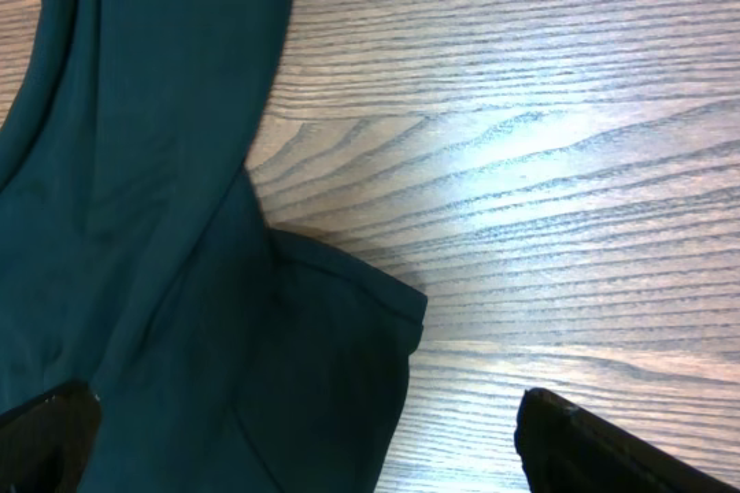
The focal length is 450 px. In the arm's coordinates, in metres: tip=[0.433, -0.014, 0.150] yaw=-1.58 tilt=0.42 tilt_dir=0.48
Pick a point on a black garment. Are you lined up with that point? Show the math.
Black garment: pixel (104, 273)
Spot straight below the gripper: (361, 289)
Gap right in the image ≈ -0.143 m
Gap up in the image ≈ 0.004 m
Image right, in the arm's axes = (cos(yaw), sin(yaw)) = (cos(-1.58), sin(-1.58)) = (-0.009, -1.000)
Image up, in the arm's axes = (-sin(yaw), cos(yaw)) = (1.000, -0.009)
Move = gap right × image right + gap up × image up = -0.143 × (-0.009, -1.000) + 0.004 × (1.000, -0.009) = (0.005, 0.143) m
New position = tip + move = (0.433, -0.014) + (0.005, 0.143) = (0.438, 0.129) m
Length of the move = √(0.005² + 0.143²) = 0.143 m
Lined up (within 0.02 m)? 0.143 ≥ 0.02, so no
